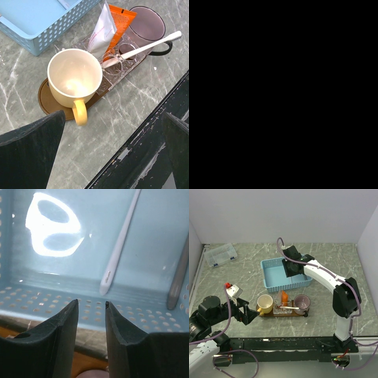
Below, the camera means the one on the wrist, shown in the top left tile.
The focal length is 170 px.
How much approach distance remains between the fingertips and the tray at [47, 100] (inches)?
Around 4.6 inches forward.
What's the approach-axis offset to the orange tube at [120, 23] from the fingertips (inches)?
I'd say 7.2 inches.
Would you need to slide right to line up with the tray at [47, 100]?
no
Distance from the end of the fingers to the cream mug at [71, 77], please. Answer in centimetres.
20.9 centimetres from the fingertips.
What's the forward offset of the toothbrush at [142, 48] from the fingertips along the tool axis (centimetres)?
19.4 centimetres.
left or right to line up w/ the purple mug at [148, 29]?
It's right for the purple mug at [148, 29].
